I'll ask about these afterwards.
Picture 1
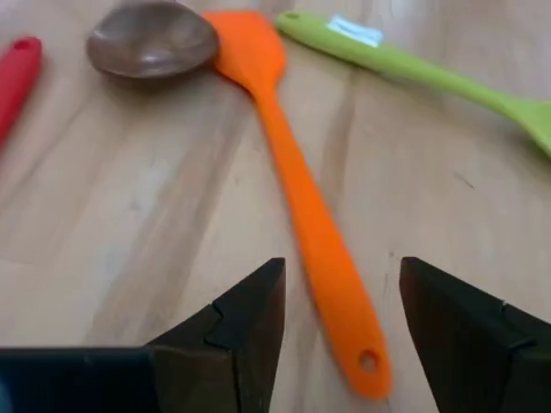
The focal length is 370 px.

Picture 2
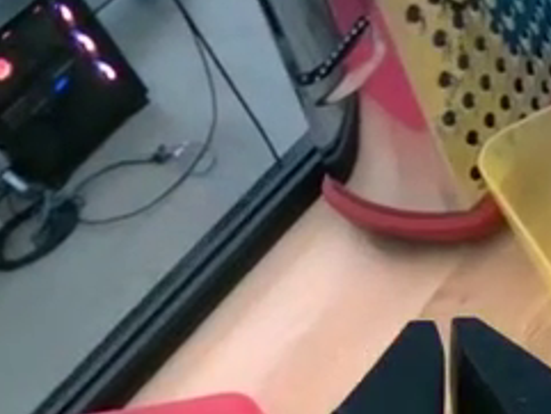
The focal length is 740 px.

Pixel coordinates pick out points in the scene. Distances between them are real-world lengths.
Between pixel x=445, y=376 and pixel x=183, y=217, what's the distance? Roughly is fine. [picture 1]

approx. 11 cm

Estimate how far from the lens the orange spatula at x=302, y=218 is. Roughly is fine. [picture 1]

approx. 14 cm

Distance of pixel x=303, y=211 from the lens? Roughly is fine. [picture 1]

approx. 14 cm

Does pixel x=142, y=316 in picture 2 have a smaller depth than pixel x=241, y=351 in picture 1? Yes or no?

no

